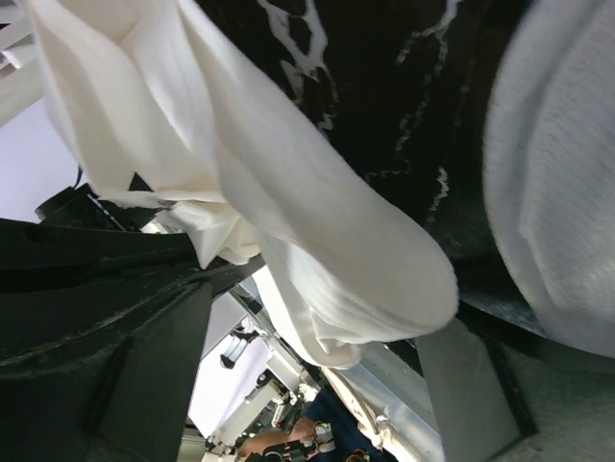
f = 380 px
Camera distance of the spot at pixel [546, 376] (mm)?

61

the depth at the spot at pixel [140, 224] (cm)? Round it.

43

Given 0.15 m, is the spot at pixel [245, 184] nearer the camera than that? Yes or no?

Yes

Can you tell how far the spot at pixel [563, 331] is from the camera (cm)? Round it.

9

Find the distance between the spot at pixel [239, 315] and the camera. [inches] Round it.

97

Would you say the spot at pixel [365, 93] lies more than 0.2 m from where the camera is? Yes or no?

No

